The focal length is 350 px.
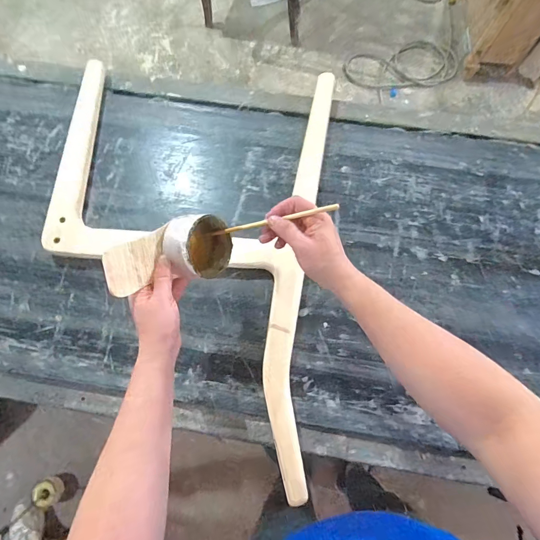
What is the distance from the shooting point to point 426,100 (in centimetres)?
159.8

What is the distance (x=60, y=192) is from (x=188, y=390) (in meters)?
0.44

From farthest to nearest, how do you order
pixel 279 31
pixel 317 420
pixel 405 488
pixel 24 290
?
pixel 279 31, pixel 405 488, pixel 24 290, pixel 317 420

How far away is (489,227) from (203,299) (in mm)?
546

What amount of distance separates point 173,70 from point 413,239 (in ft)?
4.98

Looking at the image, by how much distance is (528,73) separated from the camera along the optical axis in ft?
4.99

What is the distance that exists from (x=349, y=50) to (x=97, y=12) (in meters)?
1.27

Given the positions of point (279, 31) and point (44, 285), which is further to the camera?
point (279, 31)

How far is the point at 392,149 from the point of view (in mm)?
708

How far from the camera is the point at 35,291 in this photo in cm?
64.0

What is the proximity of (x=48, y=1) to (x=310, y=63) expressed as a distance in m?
1.38

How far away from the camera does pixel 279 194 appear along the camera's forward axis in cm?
68.7

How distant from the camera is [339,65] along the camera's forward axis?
1648 mm

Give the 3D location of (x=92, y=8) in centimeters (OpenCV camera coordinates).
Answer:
(-89.6, -132.5, 178.2)

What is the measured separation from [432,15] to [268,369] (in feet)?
6.32

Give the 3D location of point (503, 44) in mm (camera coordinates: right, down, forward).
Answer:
(928, -895, 1400)

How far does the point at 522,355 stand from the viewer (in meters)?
0.59

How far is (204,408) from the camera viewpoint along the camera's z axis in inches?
23.08

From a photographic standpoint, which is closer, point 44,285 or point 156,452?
point 156,452

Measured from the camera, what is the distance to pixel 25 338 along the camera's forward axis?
61.4 centimetres

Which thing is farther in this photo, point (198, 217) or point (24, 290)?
point (24, 290)

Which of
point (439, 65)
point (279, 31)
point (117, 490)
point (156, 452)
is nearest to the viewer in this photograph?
point (117, 490)

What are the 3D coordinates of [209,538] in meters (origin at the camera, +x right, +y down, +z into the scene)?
(-0.191, 0.857, 1.124)
